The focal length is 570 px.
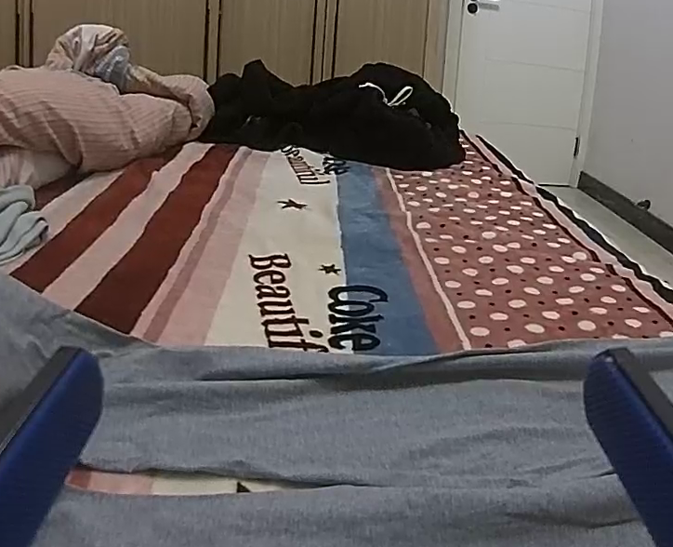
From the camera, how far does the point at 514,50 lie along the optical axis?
8.943 ft

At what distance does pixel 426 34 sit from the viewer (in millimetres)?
2132

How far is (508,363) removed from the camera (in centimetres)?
47.3

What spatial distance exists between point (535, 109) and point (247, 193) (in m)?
2.409

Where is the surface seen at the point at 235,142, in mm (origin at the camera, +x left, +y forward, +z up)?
(234, 1275, 297)

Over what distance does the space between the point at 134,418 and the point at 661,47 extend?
2653mm

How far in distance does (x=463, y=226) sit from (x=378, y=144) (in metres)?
0.394

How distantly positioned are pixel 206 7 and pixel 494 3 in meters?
1.502

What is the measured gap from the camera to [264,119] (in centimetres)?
127.5

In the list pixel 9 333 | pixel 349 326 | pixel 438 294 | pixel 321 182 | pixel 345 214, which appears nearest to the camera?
pixel 9 333

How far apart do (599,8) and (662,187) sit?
1112mm

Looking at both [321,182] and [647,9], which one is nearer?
[321,182]

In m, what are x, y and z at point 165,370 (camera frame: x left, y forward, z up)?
(0.142, 0.460, -0.084)

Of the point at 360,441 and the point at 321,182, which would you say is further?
the point at 321,182

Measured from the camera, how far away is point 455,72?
2.758 metres

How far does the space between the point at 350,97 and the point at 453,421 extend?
2.851 feet

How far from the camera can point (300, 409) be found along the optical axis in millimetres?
442

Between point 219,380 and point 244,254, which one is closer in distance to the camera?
point 219,380

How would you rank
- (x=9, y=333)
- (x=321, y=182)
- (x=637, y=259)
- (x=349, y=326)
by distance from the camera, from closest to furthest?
(x=9, y=333) → (x=349, y=326) → (x=321, y=182) → (x=637, y=259)

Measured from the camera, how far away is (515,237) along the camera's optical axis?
0.804 metres

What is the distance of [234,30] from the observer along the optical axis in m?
2.056

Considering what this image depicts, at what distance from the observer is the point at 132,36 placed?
6.652 ft

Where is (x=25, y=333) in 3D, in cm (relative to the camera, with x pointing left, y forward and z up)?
(24.5, 40.5, -5.5)
